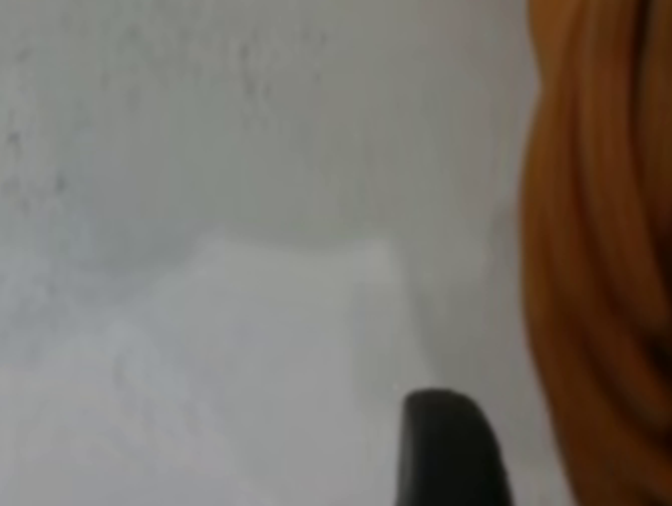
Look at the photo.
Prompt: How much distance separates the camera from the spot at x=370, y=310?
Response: approximately 20.3 centimeters

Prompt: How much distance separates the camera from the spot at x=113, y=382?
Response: approximately 19.9 centimeters

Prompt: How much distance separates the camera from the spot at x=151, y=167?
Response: approximately 18.2 centimeters

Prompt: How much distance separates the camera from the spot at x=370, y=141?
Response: approximately 18.8 centimeters

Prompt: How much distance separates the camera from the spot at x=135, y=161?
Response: approximately 18.1 centimeters

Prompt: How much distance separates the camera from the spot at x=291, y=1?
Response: approximately 17.4 centimeters

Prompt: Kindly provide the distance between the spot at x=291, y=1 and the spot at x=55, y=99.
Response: approximately 3.7 centimeters

